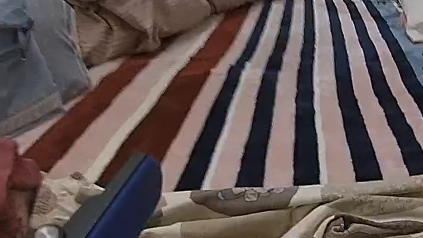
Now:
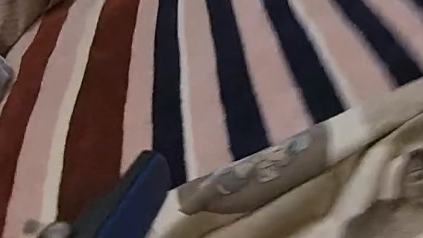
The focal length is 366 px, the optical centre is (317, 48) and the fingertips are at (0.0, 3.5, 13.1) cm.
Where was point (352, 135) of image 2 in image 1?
[310, 194]
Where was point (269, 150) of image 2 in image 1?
[258, 188]
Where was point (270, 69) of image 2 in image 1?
[281, 155]
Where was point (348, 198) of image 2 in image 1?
[293, 230]
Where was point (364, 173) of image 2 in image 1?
[307, 219]
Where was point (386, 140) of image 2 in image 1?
[328, 204]
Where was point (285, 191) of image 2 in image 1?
[257, 211]
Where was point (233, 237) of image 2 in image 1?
[212, 225]
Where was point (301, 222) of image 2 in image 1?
[259, 234]
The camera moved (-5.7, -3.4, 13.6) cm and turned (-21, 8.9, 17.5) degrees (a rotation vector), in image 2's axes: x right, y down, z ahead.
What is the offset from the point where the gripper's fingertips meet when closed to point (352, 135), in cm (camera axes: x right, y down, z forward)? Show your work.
Match in image 1: (310, 194)
Lens distortion: too large to triangulate
Depth by eye ~ 21.5 cm
Right of the camera = (x - centre x) * depth / focal length = (352 - 317) * 21.5 / 366 = 2.1 cm
Down from the camera = (y - centre y) * depth / focal length = (135 - 48) * 21.5 / 366 = 5.1 cm
From the fingertips = (right, down, depth) - fingertips = (2.1, 5.1, 21.5) - (0.0, 3.5, 13.1) = (2.1, 1.6, 8.4) cm
Between the fingers? no
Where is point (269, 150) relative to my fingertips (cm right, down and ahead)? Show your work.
Match in image 1: (258, 188)
Lens distortion: too large to triangulate
Depth by eye ~ 22.1 cm
Right of the camera ~ -3.0 cm
Down from the camera ~ 6.4 cm
From the fingertips = (right, down, depth) - fingertips = (-3.0, 6.4, 22.1) - (0.0, 3.5, 13.1) = (-3.0, 2.9, 9.0) cm
Between the fingers? no
